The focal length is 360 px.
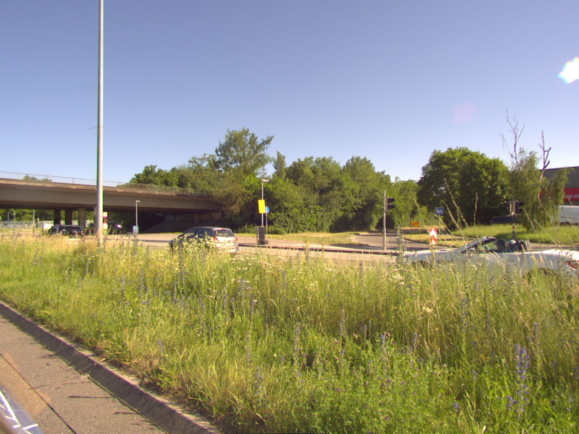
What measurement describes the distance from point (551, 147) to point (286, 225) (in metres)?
34.0

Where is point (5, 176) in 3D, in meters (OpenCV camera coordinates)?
(-32.30, -4.46, 40.79)

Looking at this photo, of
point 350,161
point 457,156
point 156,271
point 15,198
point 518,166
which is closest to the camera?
point 156,271

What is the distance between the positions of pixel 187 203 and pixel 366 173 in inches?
1365

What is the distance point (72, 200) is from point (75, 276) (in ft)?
155

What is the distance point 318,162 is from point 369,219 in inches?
652

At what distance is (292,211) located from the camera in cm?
5649

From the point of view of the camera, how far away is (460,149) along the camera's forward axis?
64465mm

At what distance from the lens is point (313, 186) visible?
64.2m

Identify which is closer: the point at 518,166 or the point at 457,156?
the point at 518,166

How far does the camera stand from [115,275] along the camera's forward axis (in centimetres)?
749

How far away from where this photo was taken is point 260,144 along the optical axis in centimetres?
5839

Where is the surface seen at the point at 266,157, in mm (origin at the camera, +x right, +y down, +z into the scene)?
(-3847, -9764, 60905)

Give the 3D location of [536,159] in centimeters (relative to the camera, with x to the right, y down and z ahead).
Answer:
(1970, -444, 2891)

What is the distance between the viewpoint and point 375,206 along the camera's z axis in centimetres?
7545

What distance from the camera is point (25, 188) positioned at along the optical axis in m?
43.0

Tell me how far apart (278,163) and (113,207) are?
1171 inches

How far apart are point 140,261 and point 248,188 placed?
49046mm

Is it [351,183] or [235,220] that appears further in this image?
[351,183]

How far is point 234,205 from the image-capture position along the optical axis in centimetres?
6669

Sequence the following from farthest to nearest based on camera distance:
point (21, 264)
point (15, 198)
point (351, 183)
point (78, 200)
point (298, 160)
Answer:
point (298, 160) → point (351, 183) → point (78, 200) → point (15, 198) → point (21, 264)

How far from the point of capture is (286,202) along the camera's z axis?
181 feet

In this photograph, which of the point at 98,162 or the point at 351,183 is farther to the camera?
the point at 351,183
